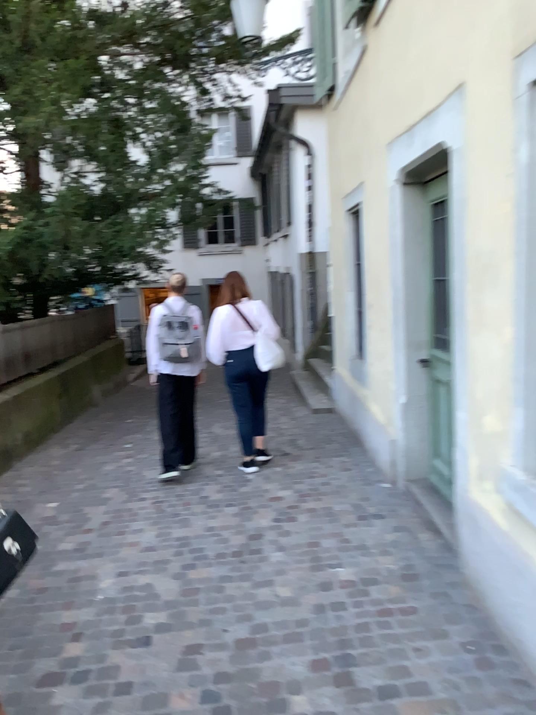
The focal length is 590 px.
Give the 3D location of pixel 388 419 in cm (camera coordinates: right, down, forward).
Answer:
(92, 52, 447)

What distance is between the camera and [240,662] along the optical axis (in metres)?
2.39

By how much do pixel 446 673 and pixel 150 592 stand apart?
1516mm

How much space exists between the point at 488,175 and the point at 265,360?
2736 millimetres

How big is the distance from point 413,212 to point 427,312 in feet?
2.13

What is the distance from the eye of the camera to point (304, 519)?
12.5ft

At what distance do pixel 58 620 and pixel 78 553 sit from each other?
788 millimetres

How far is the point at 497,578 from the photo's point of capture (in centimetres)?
244

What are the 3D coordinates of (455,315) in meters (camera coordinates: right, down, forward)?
(1.10, -0.20, 3.46)

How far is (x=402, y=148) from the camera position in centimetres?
356

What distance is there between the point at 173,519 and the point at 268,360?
149 cm

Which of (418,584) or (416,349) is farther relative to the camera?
(416,349)

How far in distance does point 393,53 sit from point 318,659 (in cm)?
344

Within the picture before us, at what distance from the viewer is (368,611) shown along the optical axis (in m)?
2.64

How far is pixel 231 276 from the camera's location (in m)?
4.90

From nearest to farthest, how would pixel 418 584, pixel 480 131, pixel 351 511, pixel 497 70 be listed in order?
pixel 497 70 → pixel 480 131 → pixel 418 584 → pixel 351 511

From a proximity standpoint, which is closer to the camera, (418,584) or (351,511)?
(418,584)

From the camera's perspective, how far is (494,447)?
2510mm

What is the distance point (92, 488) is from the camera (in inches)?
190

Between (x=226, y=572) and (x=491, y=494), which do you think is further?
(x=226, y=572)

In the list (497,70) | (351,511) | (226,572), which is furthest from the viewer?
(351,511)

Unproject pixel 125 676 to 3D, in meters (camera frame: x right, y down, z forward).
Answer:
(-0.56, 1.30, 2.37)

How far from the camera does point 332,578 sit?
2.99 m
